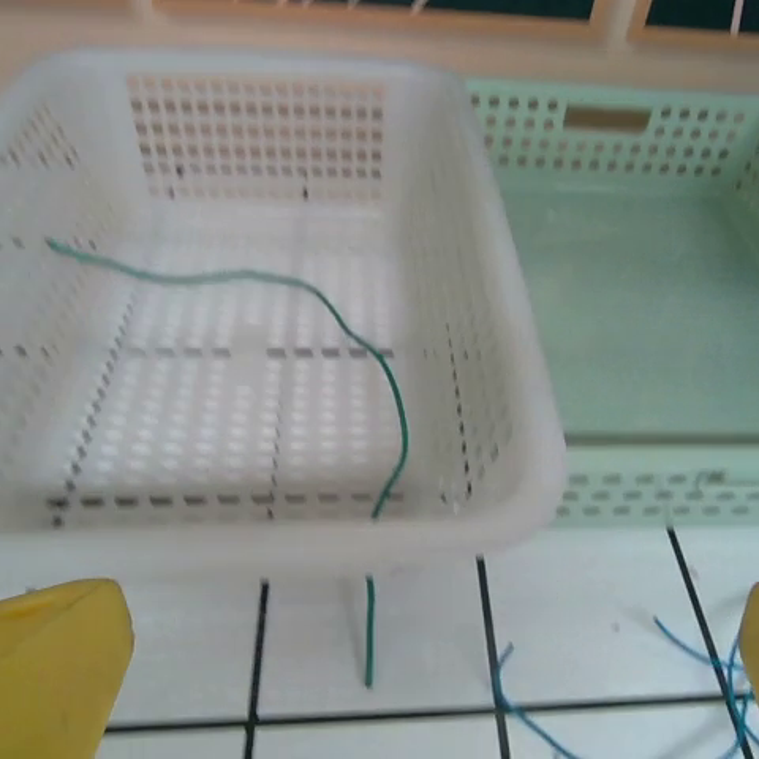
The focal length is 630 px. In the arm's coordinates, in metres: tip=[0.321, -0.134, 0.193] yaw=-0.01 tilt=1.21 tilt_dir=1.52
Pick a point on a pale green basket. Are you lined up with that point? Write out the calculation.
Pale green basket: pixel (715, 483)
Where the gripper would land if lowered vertically: below the image
Error right in the image ~ 0.135 m
Error up in the image ~ 0.112 m
Image right, in the arm's axes = (cos(yaw), sin(yaw)) = (cos(-0.01), sin(-0.01)) = (1.000, -0.010)
Image up, in the arm's axes = (-sin(yaw), cos(yaw)) = (0.010, 1.000)
Move = error right * image right + error up * image up = 0.135 * (1.000, -0.010) + 0.112 * (0.010, 1.000) = (0.136, 0.111) m
New position = tip + move = (0.321, -0.134) + (0.136, 0.111) = (0.457, -0.023) m
Distance to move = sqrt(0.136**2 + 0.111**2) = 0.176 m
Lined up (within 0.02 m)? 0.176 >= 0.02, so no
